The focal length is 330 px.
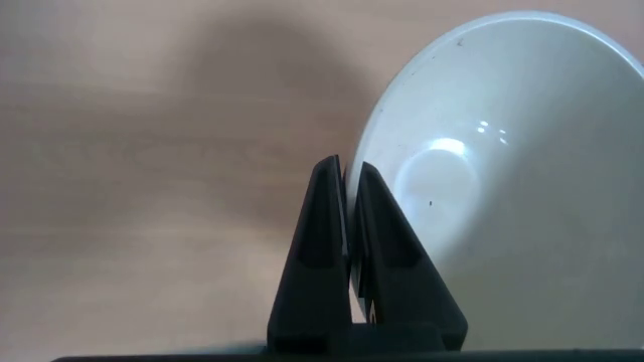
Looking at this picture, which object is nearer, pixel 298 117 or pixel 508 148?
pixel 508 148

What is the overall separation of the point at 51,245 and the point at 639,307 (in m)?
0.258

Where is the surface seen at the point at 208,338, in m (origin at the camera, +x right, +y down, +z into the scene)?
(-0.063, 0.086, 0.183)

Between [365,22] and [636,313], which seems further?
[365,22]

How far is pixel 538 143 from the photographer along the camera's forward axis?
0.144 m

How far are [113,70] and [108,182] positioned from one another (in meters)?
0.064

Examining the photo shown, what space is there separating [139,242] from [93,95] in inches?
3.40

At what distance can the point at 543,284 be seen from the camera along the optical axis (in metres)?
0.141

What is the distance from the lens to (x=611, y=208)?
0.431 ft

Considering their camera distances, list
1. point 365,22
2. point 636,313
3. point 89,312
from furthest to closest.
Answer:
point 365,22, point 89,312, point 636,313

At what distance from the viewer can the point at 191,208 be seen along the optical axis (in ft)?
0.621

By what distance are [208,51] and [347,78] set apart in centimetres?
9.3

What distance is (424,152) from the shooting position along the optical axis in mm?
155

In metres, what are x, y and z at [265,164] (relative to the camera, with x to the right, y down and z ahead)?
(-0.034, -0.013, 0.205)

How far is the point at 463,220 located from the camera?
0.161m

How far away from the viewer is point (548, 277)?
14.1cm

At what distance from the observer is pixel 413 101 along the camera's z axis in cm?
13.1

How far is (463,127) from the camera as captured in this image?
149 mm

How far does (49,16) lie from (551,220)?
0.276m

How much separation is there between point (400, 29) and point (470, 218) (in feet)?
0.529

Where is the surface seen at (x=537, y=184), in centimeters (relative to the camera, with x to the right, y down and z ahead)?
(9.8, -0.1, 14.7)

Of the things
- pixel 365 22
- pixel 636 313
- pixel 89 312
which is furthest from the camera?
pixel 365 22

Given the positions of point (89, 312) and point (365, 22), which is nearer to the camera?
point (89, 312)
